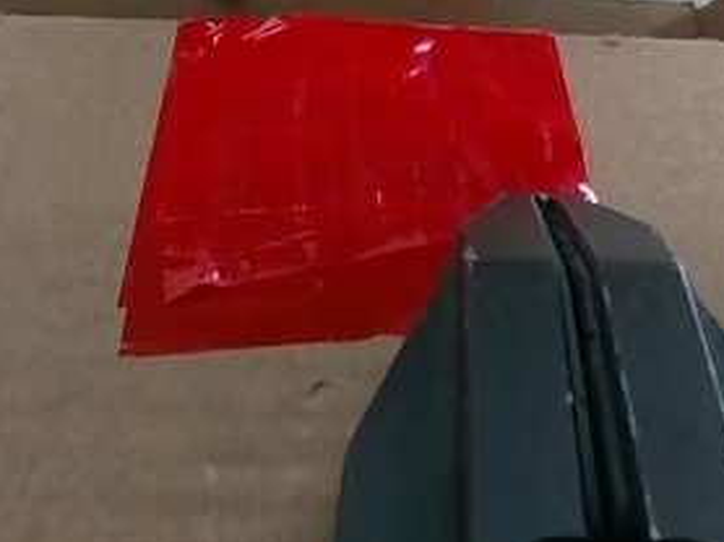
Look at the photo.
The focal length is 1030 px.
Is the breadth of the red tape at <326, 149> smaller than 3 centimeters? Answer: no
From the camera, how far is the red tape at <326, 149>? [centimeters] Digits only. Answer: 11.4
